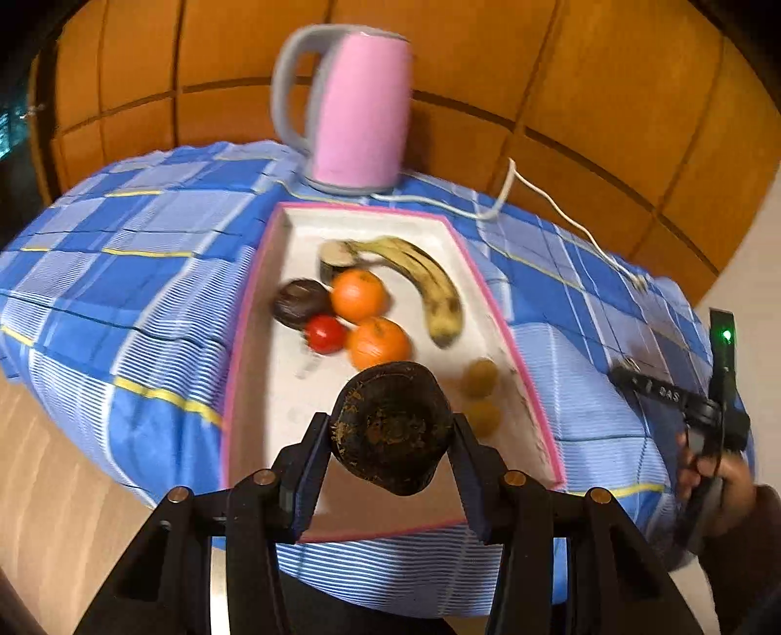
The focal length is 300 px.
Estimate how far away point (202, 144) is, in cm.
48.9
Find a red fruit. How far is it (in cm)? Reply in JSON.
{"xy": [325, 335], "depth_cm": 18.9}
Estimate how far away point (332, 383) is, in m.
0.191
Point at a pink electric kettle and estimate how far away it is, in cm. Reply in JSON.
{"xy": [359, 105], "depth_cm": 27.5}
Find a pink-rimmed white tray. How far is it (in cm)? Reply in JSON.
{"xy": [254, 303], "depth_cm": 19.5}
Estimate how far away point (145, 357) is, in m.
0.168
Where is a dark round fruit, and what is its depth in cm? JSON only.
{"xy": [300, 303], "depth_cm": 19.9}
